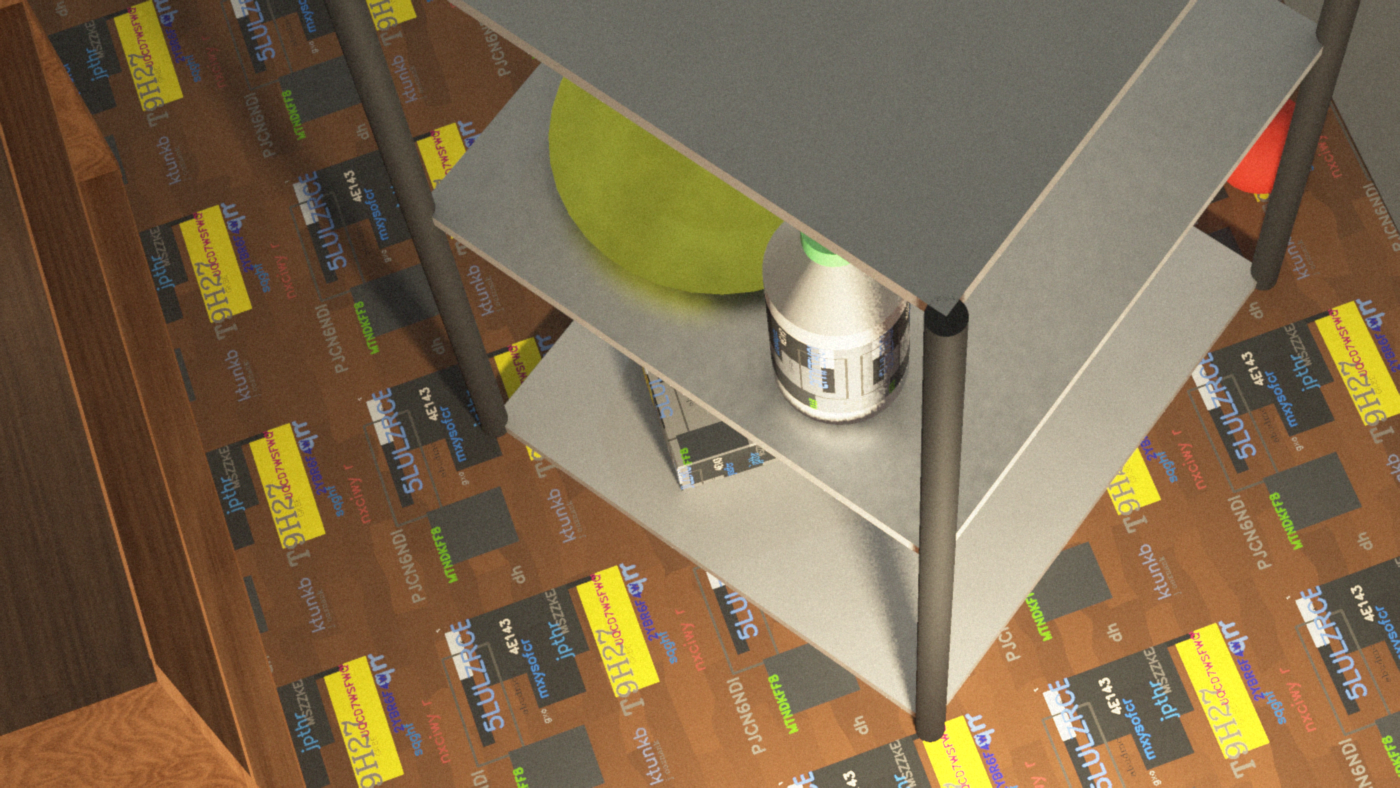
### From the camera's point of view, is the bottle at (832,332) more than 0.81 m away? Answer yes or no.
Yes.

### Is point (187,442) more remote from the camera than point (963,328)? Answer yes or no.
Yes.

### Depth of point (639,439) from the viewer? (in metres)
1.70

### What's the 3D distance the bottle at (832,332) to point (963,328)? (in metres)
0.20

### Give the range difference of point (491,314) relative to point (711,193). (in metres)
0.32

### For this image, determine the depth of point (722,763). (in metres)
1.64

